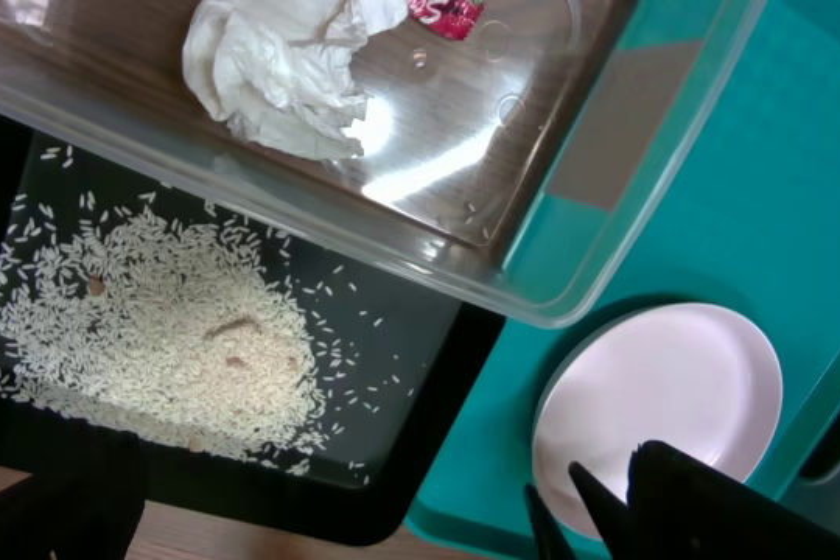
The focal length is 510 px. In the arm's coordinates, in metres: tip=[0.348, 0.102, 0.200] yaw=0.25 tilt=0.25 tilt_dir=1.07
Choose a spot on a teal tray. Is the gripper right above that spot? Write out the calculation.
Teal tray: pixel (759, 243)
Going straight down, the gripper lands at: (328, 245)
Error right in the image ≈ 0.292 m
Error up in the image ≈ -0.008 m
Image right, in the arm's axes = (cos(yaw), sin(yaw)) = (cos(0.25), sin(0.25)) = (0.969, 0.247)
Image up, in the arm's axes = (-sin(yaw), cos(yaw)) = (-0.247, 0.969)
Move = error right · image right + error up · image up = 0.292 · (0.969, 0.247) + (-0.008) · (-0.247, 0.969) = (0.285, 0.064) m
Target = tip + move = (0.348, 0.102) + (0.285, 0.064) = (0.633, 0.166) m
Length of the move = √(0.285² + 0.064²) = 0.292 m
Lined up (within 0.02 m)? 0.292 ≥ 0.02, so no
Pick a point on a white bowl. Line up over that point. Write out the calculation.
White bowl: pixel (671, 378)
Going straight down, the gripper lands at: (328, 245)
Error right in the image ≈ 0.238 m
Error up in the image ≈ -0.102 m
Image right, in the arm's axes = (cos(yaw), sin(yaw)) = (cos(0.25), sin(0.25)) = (0.969, 0.247)
Image up, in the arm's axes = (-sin(yaw), cos(yaw)) = (-0.247, 0.969)
Move = error right · image right + error up · image up = 0.238 · (0.969, 0.247) + (-0.102) · (-0.247, 0.969) = (0.256, -0.040) m
Target = tip + move = (0.348, 0.102) + (0.256, -0.040) = (0.604, 0.062) m
Length of the move = √(0.256² + (-0.040)²) = 0.259 m
Already lined up (within 0.02 m)? 0.259 ≥ 0.02, so no
